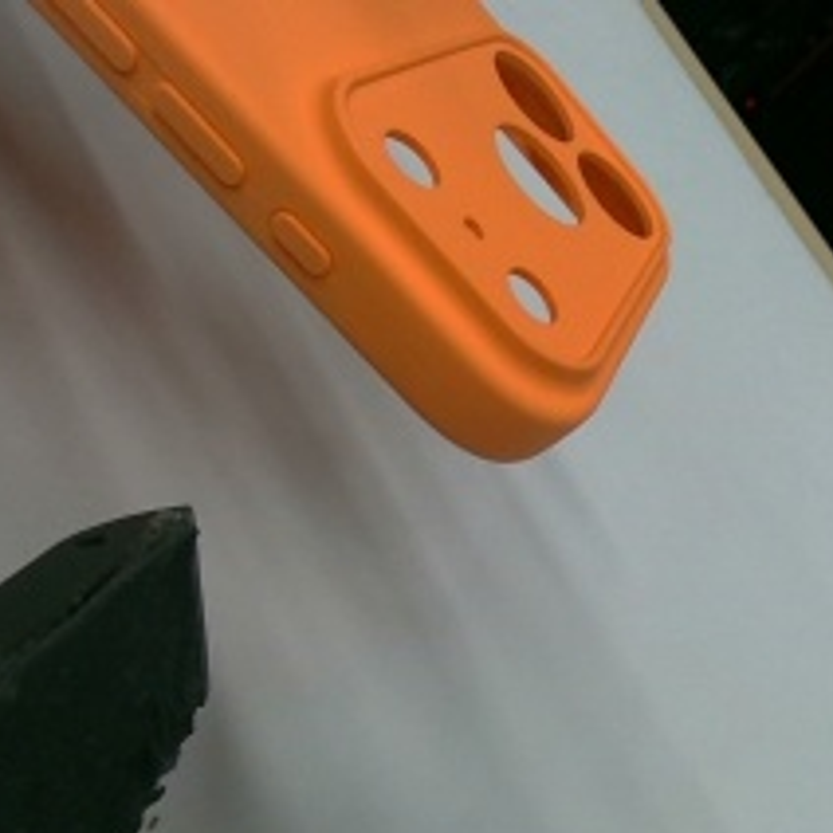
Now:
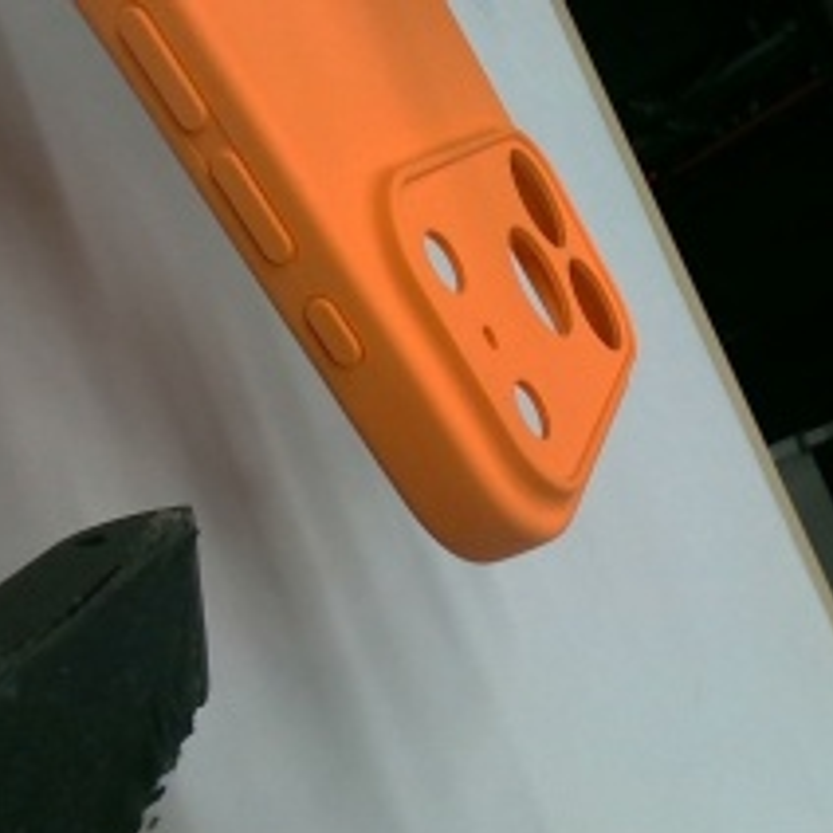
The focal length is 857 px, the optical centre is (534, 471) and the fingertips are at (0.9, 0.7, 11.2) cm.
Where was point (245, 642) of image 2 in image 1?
[342, 598]
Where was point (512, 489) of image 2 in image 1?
[517, 376]
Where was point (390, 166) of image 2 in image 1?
[338, 74]
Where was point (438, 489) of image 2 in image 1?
[436, 387]
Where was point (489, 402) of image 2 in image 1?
[473, 290]
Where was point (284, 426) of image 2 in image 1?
[356, 387]
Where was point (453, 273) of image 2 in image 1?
[426, 170]
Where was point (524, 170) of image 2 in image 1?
[515, 71]
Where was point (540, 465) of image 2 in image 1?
[543, 348]
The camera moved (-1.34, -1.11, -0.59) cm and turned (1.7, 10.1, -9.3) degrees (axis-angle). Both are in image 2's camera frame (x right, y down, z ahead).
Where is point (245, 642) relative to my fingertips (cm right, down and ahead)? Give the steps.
Same point in image 1: (342, 598)
Lens distortion: small
With the camera's turn undone = (342, 598) rotated by (-1.7, -10.1, 9.3) degrees = (152, 585)
Parallax in x = 152 − 245 = -93 px
Pixels from centre = 152 − 534 = -382 px
Depth = (focal length × move right − pixels from centre × move ahead) ÷ parallax = (857 × (-1.34) − (-382) × (-0.59)) ÷ (-93) = (-1148.38 − 225.38) ÷ (-93) = -1373.76 ÷ (-93) = 14.8 cm
Right of the camera = (x − centre x) × depth ÷ focal length = (245 − 534) × 14.8 ÷ 857 = -5.0 cm
Down from the camera = (y − centre y) × depth ÷ focal length = (642 − 471) × 14.8 ÷ 857 = 3.0 cm
From the fingertips = (right, down, depth) − fingertips = (-5.0, 3.0, 14.8) − (0.9, 0.7, 11.2) = (-5.9, 2.3, 3.6) cm
Would closing now pinch that exact spot? no
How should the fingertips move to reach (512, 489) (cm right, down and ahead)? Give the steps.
Same point in image 1: (517, 376)
Lens distortion: small
With the camera's turn undone = (517, 376) rotated by (-1.7, -10.1, 9.3) degrees = (379, 386)
Parallax in x = 379 − 512 = -133 px
Pixels from centre = 379 − 534 = -155 px
Depth = (focal length × move right − pixels from centre × move ahead) ÷ parallax = (857 × (-1.34) − (-155) × (-0.59)) ÷ (-133) = (-1148.38 − 91.45) ÷ (-133) = -1239.83 ÷ (-133) = 9.3 cm
Right of the camera = (x − centre x) × depth ÷ focal length = (512 − 534) × 9.3 ÷ 857 = -0.2 cm
Down from the camera = (y − centre y) × depth ÷ focal length = (489 − 471) × 9.3 ÷ 857 = 0.2 cm
From the fingertips = (right, down, depth) − fingertips = (-0.2, 0.2, 9.3) − (0.9, 0.7, 11.2) = (-1.1, -0.5, -1.9) cm
Would closing now pinch that exact spot? maybe
